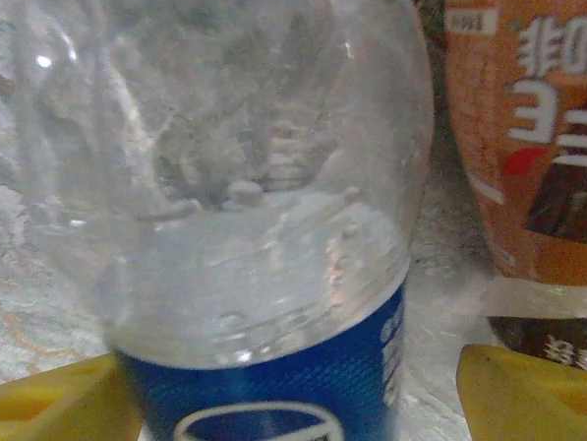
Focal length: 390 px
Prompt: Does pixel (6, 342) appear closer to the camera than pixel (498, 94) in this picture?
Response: No

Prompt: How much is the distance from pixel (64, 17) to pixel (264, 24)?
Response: 4.5 cm

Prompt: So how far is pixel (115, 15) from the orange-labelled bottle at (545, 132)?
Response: 9.2 cm

